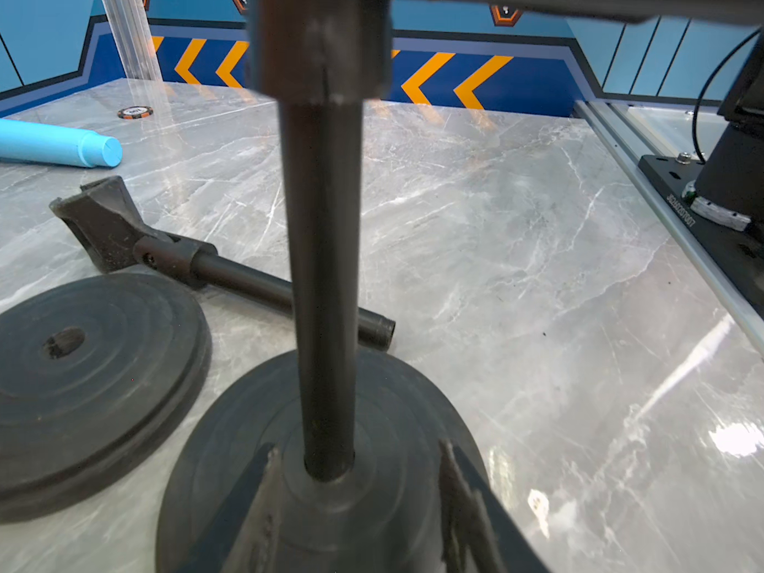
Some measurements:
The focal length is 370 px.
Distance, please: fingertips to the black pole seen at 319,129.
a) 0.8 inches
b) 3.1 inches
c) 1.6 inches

b

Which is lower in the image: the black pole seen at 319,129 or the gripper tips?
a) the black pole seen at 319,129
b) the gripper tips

b

